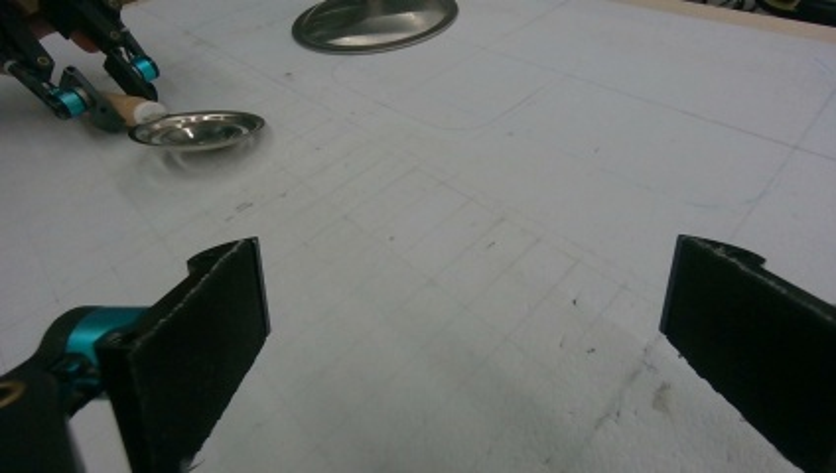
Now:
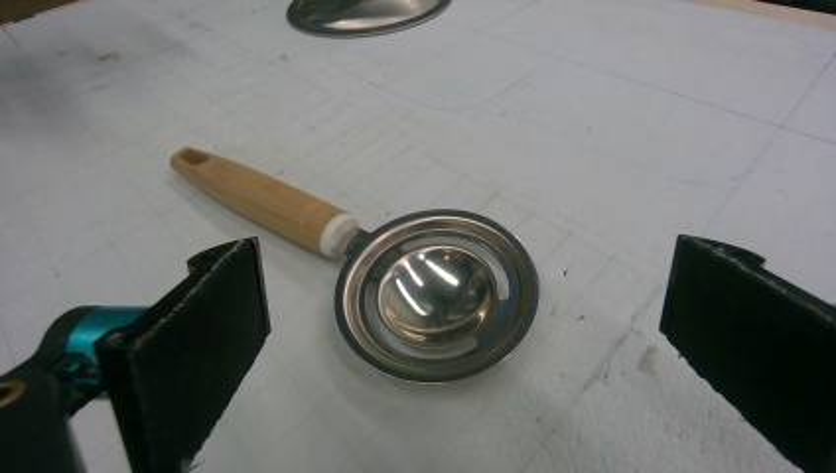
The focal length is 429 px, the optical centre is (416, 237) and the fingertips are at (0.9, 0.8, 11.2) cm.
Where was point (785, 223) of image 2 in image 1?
[802, 249]
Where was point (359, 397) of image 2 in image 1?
[361, 435]
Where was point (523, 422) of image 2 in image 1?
[532, 464]
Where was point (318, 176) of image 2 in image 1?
[322, 198]
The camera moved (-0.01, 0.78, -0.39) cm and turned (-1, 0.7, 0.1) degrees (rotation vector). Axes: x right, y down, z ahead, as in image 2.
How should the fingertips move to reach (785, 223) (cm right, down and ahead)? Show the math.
In image 1: (802, 249)
Lens distortion: small
Corrected for the turn = (802, 249) rotated by (1, -0.7, -0.1) degrees = (793, 241)
Shift in y = 241 - 223 = 18 px
Pixels from centre = 241 - 237 = 4 px
Depth = (focal length * move down - pixels from centre * move ahead) / shift = (429 * 0.78 - 4 * (-0.39)) / 18 = (334.62 - (-1.56)) / 18 = 336.18 / 18 = 18.7 cm
Right of the camera: about 16.3 cm
Down from the camera: about -0.6 cm
From the fingertips = (right, down, depth) - fingertips = (16.3, -0.6, 18.7) - (0.9, 0.8, 11.2) = (15.4, -1.4, 7.5) cm
Between the fingers? no
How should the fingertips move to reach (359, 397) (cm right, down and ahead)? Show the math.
In image 1: (361, 435)
Lens distortion: small
Corrected for the turn = (361, 435) rotated by (1, -0.7, -0.1) degrees = (356, 426)
Shift in y = 426 - 397 = 29 px
Pixels from centre = 426 - 237 = 189 px
Depth = (focal length * move down - pixels from centre * move ahead) / shift = (429 * 0.78 - 189 * (-0.39)) / 29 = (334.62 - (-73.71)) / 29 = 408.33 / 29 = 14.1 cm
Right of the camera = (x - centre x) * depth / focal length = (359 - 416) * 14.1 / 429 = -1.9 cm
Down from the camera = (y - centre y) * depth / focal length = (397 - 237) * 14.1 / 429 = 5.3 cm
From the fingertips = (right, down, depth) - fingertips = (-1.9, 5.3, 14.1) - (0.9, 0.8, 11.2) = (-2.8, 4.5, 2.9) cm
Between the fingers? no
